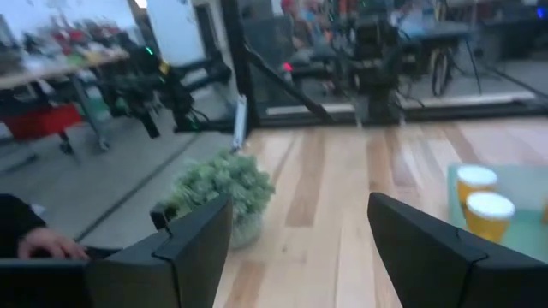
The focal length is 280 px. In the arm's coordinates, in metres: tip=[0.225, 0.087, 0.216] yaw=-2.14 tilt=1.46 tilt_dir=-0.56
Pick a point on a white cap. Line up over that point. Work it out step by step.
White cap: at (488, 204)
Going straight down, the gripper lands: below the picture
Error right in the picture ≈ 0.229 m
Error up in the picture ≈ 0.180 m
Picture right, in the arm's axes = (cos(yaw), sin(yaw)) = (cos(-2.14), sin(-2.14)) = (-0.539, -0.842)
Picture up, in the arm's axes = (-sin(yaw), cos(yaw)) = (0.842, -0.539)
Move = error right * picture right + error up * picture up = 0.229 * (-0.539, -0.842) + 0.180 * (0.842, -0.539) = (0.028, -0.290) m
Goal = tip + move = (0.225, 0.087) + (0.028, -0.290) = (0.253, -0.203) m
Length of the move = sqrt(0.028^2 + (-0.290)^2) = 0.291 m
Lined up to begin with (within 0.02 m)? 0.291 >= 0.02, so no
